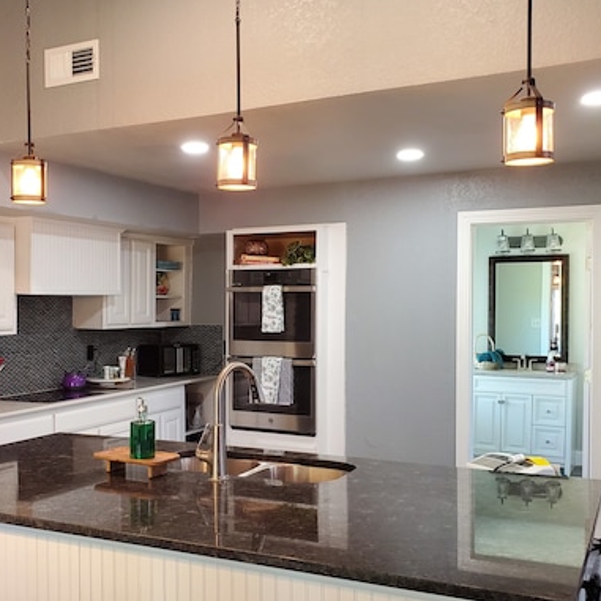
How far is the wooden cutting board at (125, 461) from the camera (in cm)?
239.5
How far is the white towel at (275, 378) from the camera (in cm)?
527.3
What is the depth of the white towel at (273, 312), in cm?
526.2
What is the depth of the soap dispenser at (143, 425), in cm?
236.9
